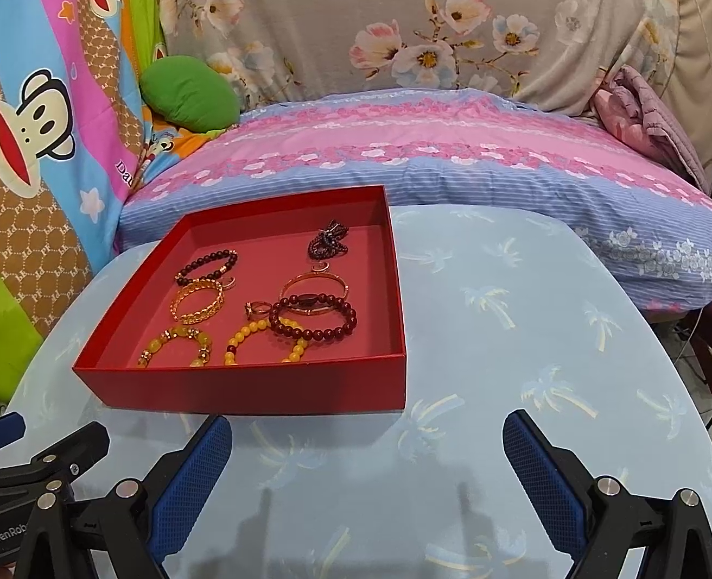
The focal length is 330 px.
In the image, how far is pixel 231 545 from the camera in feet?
0.432

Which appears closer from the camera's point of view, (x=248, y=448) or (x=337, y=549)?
(x=337, y=549)

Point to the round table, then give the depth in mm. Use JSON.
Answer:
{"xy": [528, 338], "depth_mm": 222}

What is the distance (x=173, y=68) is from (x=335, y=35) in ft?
1.714

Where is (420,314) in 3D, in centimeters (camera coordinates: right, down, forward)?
(5.0, 1.9, 25.5)

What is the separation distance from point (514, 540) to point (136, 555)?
6.46 inches

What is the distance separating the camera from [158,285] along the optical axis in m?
0.305

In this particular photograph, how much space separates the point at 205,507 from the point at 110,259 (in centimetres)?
49.9

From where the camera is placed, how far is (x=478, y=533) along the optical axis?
0.127m

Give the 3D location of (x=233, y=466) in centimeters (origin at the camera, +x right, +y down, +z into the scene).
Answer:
(-7.4, 10.3, 17.1)

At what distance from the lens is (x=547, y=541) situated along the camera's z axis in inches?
4.46

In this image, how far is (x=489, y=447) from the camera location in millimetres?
164

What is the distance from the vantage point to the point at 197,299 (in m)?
0.307

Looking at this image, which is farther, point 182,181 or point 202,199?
point 182,181

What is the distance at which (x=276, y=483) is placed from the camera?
0.161m

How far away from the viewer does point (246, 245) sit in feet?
1.234

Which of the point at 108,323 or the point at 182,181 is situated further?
the point at 182,181

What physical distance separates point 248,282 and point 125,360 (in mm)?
141

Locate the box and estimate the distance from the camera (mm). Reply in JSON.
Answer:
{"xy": [257, 387], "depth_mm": 176}
